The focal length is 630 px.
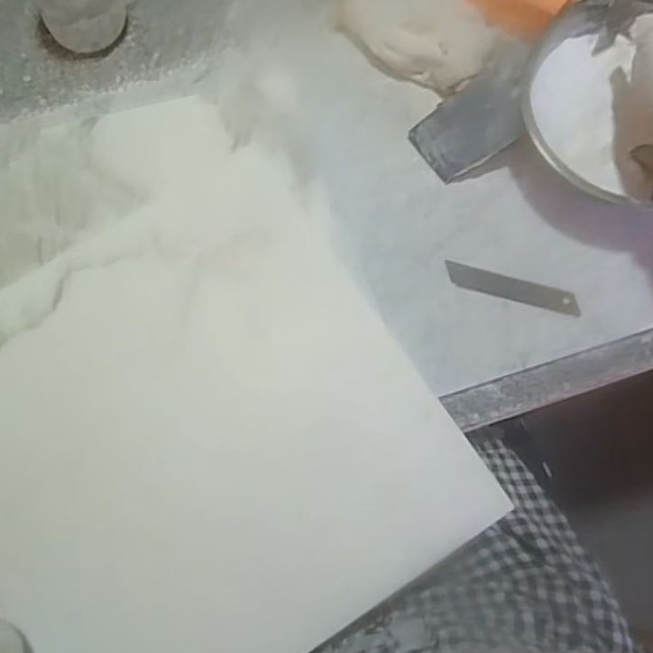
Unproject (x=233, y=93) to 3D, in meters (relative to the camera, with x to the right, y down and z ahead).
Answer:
(-0.069, -0.168, 0.471)

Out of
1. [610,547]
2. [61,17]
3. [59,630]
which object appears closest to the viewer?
[59,630]

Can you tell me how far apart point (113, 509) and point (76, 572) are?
4.3cm

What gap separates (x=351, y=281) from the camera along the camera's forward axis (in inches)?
16.87

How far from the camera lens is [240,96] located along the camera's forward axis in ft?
1.54

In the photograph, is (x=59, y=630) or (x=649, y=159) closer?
(x=59, y=630)

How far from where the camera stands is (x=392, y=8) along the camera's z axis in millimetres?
510

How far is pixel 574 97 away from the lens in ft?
1.62

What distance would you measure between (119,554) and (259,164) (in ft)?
0.93

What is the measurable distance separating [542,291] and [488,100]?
0.14 m

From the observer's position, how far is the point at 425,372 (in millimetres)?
452

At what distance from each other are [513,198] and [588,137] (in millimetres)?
63

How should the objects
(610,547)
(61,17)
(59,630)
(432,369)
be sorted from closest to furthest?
(59,630), (432,369), (61,17), (610,547)

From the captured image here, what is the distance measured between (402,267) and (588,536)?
1000 millimetres

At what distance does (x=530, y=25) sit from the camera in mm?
515

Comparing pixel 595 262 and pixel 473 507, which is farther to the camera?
pixel 595 262

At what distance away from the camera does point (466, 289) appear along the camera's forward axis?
0.48m

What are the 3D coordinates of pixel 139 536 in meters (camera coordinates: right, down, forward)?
(-0.119, 0.134, 0.380)

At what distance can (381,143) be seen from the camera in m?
0.50

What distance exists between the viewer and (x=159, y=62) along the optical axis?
0.52 meters

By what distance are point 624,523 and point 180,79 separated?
1.18 metres

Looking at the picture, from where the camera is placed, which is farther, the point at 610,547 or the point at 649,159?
the point at 610,547

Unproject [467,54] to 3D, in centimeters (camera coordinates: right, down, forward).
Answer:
(10.5, -20.3, 50.8)
